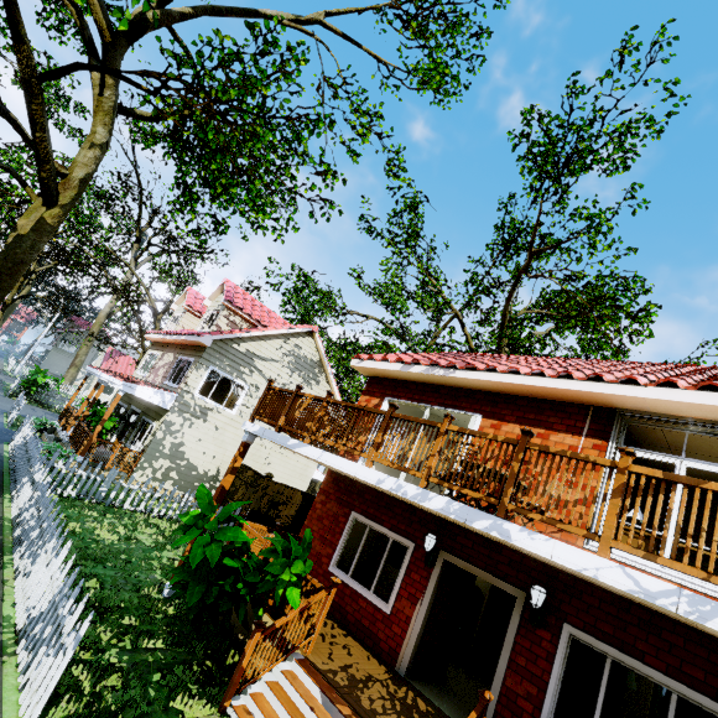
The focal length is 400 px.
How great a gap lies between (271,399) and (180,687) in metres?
5.11

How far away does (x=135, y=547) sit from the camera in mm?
9762

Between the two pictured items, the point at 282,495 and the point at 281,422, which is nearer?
the point at 281,422

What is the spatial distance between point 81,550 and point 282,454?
11151 millimetres

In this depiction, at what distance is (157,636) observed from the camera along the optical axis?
652cm

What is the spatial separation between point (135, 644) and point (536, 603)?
6.24 meters

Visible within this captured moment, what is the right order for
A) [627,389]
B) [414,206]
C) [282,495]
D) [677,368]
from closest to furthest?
[627,389] < [677,368] < [282,495] < [414,206]

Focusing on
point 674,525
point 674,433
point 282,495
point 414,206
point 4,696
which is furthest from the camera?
point 414,206

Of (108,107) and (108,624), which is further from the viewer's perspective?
(108,107)

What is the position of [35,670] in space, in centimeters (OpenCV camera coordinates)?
(-367, 355, 452)

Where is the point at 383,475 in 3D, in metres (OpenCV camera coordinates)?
(0.36, 1.71, 5.71)

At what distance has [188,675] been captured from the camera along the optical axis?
581 centimetres

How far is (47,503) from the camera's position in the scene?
7.54 m

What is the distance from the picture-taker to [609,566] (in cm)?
349

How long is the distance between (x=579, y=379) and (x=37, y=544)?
9749 mm

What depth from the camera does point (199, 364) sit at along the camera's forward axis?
16.5m

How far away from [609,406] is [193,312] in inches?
783

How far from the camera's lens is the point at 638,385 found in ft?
20.6

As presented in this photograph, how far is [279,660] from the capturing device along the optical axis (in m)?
5.93

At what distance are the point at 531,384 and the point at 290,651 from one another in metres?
6.14

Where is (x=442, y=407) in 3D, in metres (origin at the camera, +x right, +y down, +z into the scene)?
(2.01, 1.19, 9.37)

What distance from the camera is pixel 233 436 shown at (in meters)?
17.6

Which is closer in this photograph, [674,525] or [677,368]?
[674,525]
